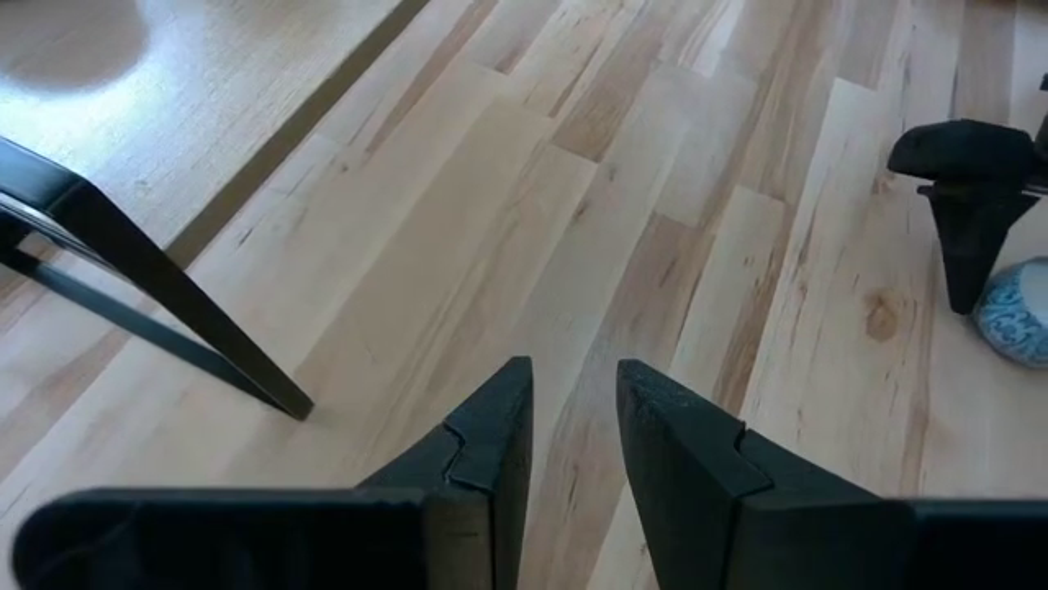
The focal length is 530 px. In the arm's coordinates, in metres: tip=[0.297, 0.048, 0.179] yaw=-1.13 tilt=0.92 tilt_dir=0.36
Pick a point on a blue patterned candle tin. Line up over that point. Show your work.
Blue patterned candle tin: at (1009, 317)
Going straight down, the gripper lands at: (514, 532)
Offset right in the picture ≈ 0.278 m
Offset up in the picture ≈ 0.110 m
Picture right, in the arm's axes = (cos(yaw), sin(yaw)) = (cos(-1.13), sin(-1.13)) = (0.427, -0.904)
Picture up, in the arm's axes = (-sin(yaw), cos(yaw)) = (0.904, 0.427)
Move = offset right × picture right + offset up × picture up = 0.278 × (0.427, -0.904) + 0.110 × (0.904, 0.427) = (0.218, -0.204) m
Goal = tip + move = (0.297, 0.048) + (0.218, -0.204) = (0.515, -0.156) m
Distance to move = √(0.218² + (-0.204)²) = 0.299 m
Lined up already (within 0.02 m)? 0.299 ≥ 0.02, so no
